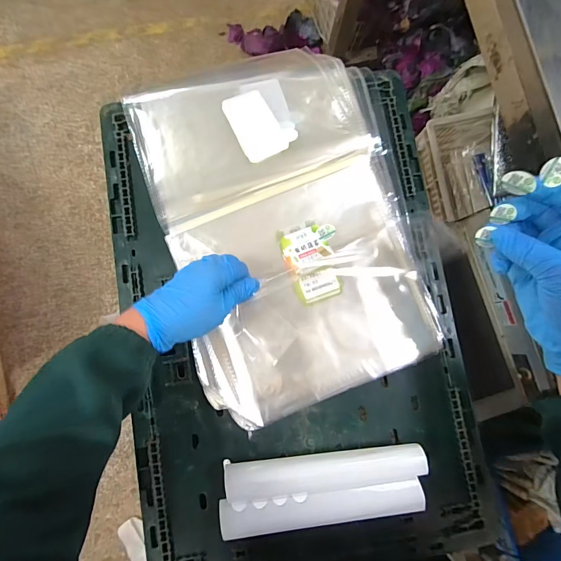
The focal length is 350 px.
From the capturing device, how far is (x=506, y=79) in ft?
1.70

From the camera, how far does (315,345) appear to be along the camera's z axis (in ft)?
1.34

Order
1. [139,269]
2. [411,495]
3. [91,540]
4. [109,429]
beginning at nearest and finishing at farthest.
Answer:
[109,429], [411,495], [139,269], [91,540]

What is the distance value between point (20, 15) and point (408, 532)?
200.5 centimetres

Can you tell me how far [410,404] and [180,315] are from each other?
0.948 feet

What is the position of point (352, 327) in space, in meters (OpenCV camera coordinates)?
(0.085, 0.056, 0.413)

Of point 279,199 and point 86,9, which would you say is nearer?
point 279,199

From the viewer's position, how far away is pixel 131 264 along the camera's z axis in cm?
42.6

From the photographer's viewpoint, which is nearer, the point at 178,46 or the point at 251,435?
the point at 251,435

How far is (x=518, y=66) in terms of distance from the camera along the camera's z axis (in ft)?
1.61

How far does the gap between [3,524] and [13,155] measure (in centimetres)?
146.4

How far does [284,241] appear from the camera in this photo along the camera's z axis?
0.42 metres

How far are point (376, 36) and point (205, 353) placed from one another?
4.187 feet

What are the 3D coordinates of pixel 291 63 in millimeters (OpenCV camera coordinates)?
(15, -289, 465)

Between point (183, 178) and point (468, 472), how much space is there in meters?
0.48

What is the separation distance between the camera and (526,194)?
0.918ft

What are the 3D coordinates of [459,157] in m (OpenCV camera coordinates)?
(0.580, -0.399, 1.134)

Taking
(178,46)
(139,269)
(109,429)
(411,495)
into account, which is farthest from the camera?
(178,46)

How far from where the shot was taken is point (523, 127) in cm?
51.4

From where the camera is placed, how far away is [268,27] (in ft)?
4.35

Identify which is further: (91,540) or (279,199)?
(91,540)

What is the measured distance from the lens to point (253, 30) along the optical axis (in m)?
1.34

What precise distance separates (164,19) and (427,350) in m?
1.61
